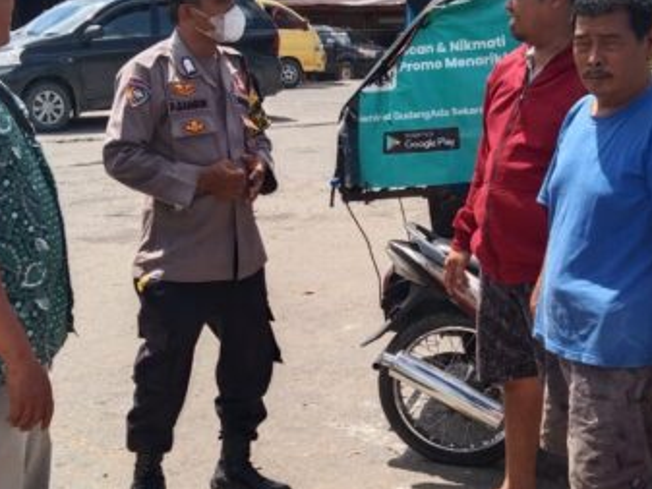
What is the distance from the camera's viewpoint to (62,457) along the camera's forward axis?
4639 millimetres

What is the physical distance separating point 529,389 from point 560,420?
0.68 feet

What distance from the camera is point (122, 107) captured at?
3826 mm

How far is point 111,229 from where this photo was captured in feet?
30.0

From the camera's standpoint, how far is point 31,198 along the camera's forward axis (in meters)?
2.72

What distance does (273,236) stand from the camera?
9002mm

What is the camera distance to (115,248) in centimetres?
848

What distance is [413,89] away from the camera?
509cm

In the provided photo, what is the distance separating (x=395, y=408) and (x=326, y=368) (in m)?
1.21

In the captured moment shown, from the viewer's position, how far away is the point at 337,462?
4.62 m

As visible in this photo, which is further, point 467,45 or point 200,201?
point 467,45

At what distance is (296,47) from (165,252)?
61.3 ft

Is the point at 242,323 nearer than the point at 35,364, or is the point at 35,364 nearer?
the point at 35,364

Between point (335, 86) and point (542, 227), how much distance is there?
65.3 feet

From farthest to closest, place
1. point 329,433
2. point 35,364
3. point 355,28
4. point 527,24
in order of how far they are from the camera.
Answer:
point 355,28 > point 329,433 > point 527,24 > point 35,364

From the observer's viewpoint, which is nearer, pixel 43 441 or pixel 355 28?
pixel 43 441

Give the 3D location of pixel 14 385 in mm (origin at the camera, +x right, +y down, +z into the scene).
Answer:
(-687, 312, 2565)

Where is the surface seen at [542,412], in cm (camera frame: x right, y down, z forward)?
(74, 57, 397)

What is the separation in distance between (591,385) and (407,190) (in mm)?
2297

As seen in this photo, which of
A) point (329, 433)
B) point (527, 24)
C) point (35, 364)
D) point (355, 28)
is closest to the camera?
point (35, 364)

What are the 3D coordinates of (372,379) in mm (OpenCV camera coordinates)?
(224, 653, 5616)

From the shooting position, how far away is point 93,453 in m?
4.68

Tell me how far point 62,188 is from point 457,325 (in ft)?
23.1
